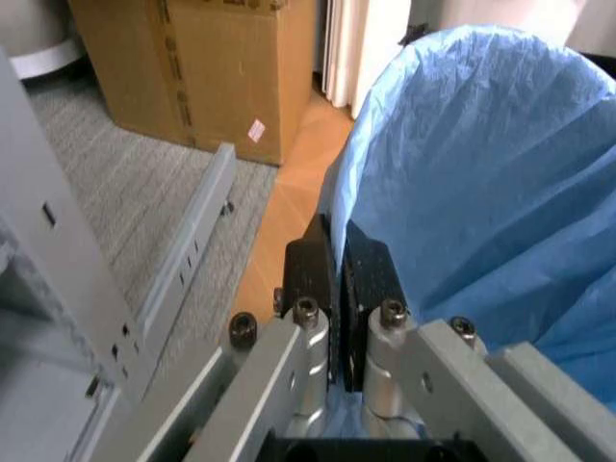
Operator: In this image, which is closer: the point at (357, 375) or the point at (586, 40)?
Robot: point at (357, 375)
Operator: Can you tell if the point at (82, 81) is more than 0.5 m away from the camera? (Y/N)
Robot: Y
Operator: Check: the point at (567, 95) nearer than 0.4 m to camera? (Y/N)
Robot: Y
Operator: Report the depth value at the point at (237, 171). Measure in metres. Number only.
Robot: 0.818
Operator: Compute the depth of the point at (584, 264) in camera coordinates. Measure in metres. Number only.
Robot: 0.197
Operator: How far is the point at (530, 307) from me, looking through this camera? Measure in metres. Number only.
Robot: 0.226
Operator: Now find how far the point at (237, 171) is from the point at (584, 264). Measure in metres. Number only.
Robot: 0.728
